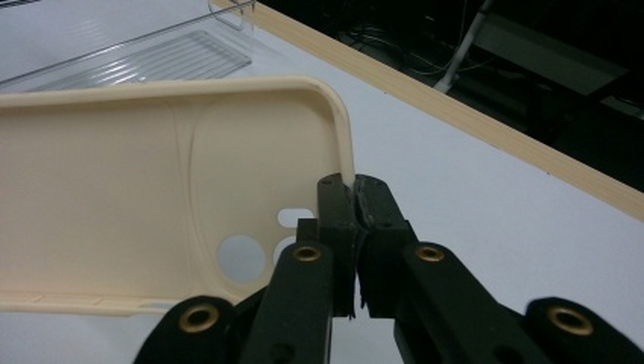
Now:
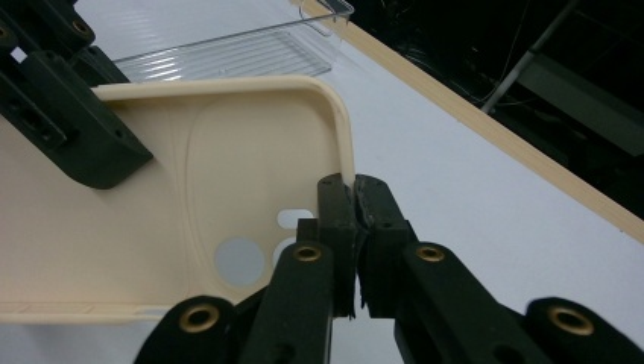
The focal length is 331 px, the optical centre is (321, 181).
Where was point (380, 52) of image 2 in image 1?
[307, 36]
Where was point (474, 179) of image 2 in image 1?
[400, 147]
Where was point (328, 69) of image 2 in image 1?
[248, 62]
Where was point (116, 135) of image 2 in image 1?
moved
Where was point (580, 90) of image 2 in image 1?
[535, 43]
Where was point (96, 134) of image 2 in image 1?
moved
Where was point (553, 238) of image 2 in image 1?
[480, 192]
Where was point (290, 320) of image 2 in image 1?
on the gripper
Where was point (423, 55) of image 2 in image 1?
[380, 32]
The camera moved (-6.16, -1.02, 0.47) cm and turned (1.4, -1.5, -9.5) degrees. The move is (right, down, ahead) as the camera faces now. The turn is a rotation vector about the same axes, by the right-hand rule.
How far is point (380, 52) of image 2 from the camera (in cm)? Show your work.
Same point in image 1: (307, 36)
Lens distortion: small
Without the rotation = (307, 36) rotated by (-1.4, 1.5, 9.5) degrees = (339, 46)
Parallax in x = 339 − 380 = -41 px
Pixels from centre = 339 − 321 = 18 px
Depth = (focal length × move right − pixels from centre × move ahead) / parallax = (331 × (-6.16) − 18 × 0.47) / (-41) = (-2038.96 − 8.46) / (-41) = -2047.42 / (-41) = 49.9 cm
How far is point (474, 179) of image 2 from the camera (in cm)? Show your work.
Same point in image 1: (400, 147)
Lens distortion: small
Without the rotation = (400, 147) rotated by (-1.4, 1.5, 9.5) degrees = (413, 169)
Parallax in x = 413 − 474 = -61 px
Pixels from centre = 413 − 321 = 92 px
Depth = (focal length × move right − pixels from centre × move ahead) / parallax = (331 × (-6.16) − 92 × 0.47) / (-61) = (-2038.96 − 43.24) / (-61) = -2082.2 / (-61) = 34.1 cm
